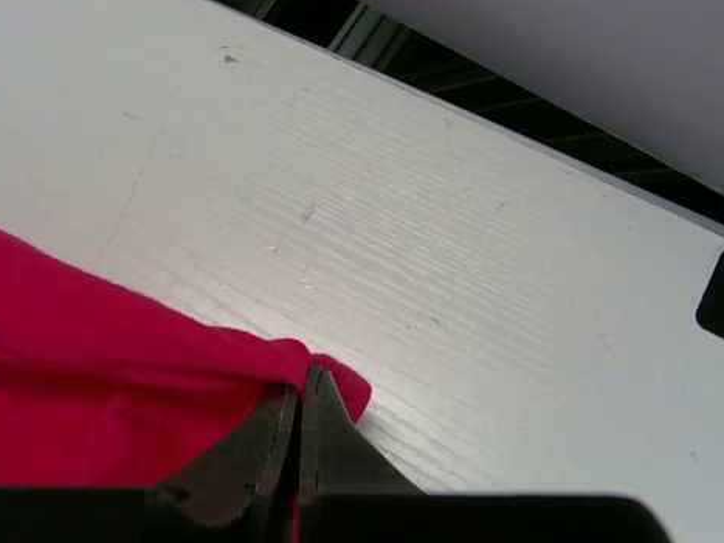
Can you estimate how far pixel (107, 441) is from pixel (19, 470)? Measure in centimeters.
about 3.4 cm
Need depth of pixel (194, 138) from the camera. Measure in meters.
about 0.250 m
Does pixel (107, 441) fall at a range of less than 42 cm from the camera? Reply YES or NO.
YES
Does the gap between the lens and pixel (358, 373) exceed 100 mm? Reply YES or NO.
YES
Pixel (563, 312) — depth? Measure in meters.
about 0.222 m
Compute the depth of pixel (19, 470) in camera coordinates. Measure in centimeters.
about 20.2 cm
